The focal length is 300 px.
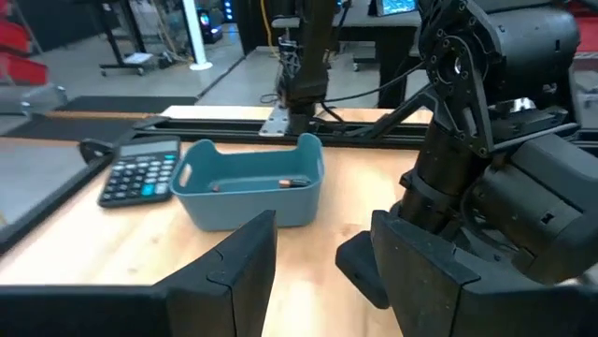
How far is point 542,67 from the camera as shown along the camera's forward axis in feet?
0.553

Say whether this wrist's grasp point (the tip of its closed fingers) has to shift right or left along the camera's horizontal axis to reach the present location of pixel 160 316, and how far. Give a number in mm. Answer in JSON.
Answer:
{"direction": "left", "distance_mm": 27}

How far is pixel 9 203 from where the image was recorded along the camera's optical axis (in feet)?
6.124

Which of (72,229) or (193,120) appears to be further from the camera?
(193,120)

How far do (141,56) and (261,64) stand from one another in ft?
5.526

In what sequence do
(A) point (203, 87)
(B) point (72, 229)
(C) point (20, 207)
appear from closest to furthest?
1. (B) point (72, 229)
2. (C) point (20, 207)
3. (A) point (203, 87)

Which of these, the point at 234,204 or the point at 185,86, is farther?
the point at 185,86

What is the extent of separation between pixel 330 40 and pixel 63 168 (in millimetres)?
2444

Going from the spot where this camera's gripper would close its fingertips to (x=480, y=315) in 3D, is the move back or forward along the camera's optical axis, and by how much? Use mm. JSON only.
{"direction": "back", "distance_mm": 56}

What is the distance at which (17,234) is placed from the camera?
43.2 cm

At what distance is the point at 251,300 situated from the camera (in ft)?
0.239

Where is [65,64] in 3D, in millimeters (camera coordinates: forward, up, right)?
(4377, 1566, -3444)

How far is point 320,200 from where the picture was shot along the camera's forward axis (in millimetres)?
471

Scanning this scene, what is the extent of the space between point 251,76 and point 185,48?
159.5 centimetres

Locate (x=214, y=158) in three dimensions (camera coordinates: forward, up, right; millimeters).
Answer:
(494, 21, -142)

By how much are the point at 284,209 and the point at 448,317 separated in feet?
1.103

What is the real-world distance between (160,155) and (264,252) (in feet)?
1.729

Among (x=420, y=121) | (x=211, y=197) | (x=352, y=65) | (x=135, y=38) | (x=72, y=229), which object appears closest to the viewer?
(x=211, y=197)

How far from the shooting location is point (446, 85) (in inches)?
7.17

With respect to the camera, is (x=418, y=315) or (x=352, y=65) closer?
(x=418, y=315)

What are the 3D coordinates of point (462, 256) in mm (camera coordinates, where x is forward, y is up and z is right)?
(71, -20, 38)

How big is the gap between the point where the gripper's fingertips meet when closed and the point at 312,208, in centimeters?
29.8

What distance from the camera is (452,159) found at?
209 millimetres

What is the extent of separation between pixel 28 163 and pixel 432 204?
2.941 meters

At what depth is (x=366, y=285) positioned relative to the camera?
0.783 ft

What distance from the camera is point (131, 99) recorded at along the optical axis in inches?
124.27

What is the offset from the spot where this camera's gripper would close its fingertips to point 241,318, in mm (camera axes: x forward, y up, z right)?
(-45, -13, -23)
